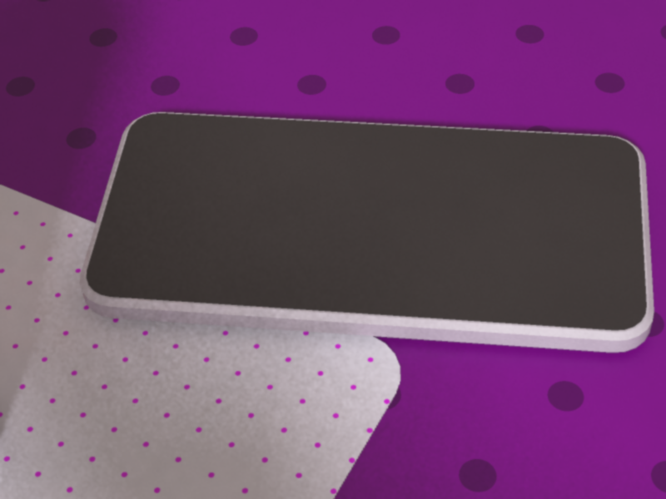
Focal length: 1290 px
(1) Guess how far the phone at (x=376, y=231) is from the lens. Give it in millimetres. Use a full sentence.
Solution: From the lens, the phone at (x=376, y=231) is about 344 millimeters away.
(2) Could you check if the point at (x=400, y=317) is closer to the camera than 140 millimeters? True or false?
Solution: false
(3) distance from camera to the point at (x=265, y=383), in millimetres? Use a full sentence.
Solution: The camera depth at the point at (x=265, y=383) is 324 millimeters.
(4) Guess how far the point at (x=538, y=153) is from the lens. Give it in millimetres. Use a full sentence.
Solution: The point at (x=538, y=153) appears at a camera distance of 360 millimeters.
(5) Give the 3D distance separating the point at (x=390, y=297) and the phone at (x=376, y=231). Give it in millimetres. Use a full sentence.
Solution: Going straight from the point at (x=390, y=297) to the phone at (x=376, y=231) covers 22 millimeters.
(6) Camera distance of the point at (x=113, y=298), in millimetres? Use a full sentence.
Solution: Relative to the camera, the point at (x=113, y=298) sits at a depth of 333 millimeters.
